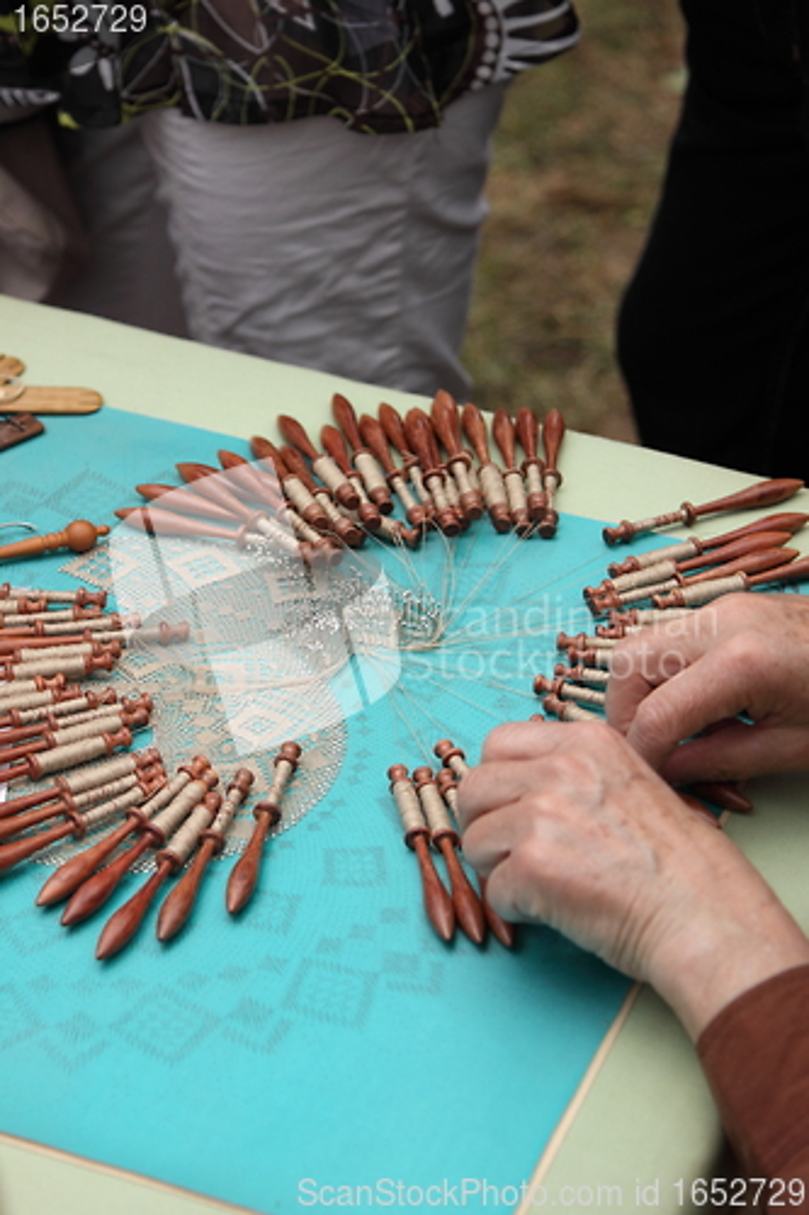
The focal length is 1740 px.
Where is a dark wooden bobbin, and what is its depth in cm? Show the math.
Location: (421, 851)
Endpoints: (394, 764), (448, 939)
Span in the image = √((448 − 394)² + (939 − 764)²) = 183 px
True span ≈ 8.0 cm
Distance from the camera = focal length × true span / span in the image = 1740 × 8.0 / 183 = 76.1 cm
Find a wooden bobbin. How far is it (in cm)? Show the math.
Location: (708, 509)
Endpoints: (603, 535), (802, 482)
Span in the image = √((802 − 603)² + (535 − 482)²) = 206 px
True span ≈ 10.9 cm
Distance from the camera = focal length × true span / span in the image = 1740 × 10.9 / 206 = 92.1 cm
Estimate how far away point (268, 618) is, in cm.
86.1
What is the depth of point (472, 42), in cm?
105.9
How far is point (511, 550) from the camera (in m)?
0.904
